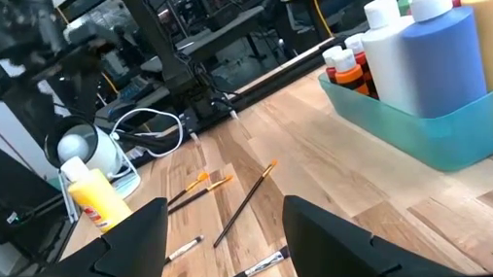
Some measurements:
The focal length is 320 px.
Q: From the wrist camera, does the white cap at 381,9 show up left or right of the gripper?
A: Right.
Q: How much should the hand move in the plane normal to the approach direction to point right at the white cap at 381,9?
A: 0.160 metres to the right and 0.080 metres up.
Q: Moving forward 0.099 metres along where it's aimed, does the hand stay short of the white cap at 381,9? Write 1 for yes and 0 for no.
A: 1
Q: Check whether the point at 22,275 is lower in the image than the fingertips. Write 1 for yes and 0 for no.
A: 1.
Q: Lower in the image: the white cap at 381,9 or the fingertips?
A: The fingertips.
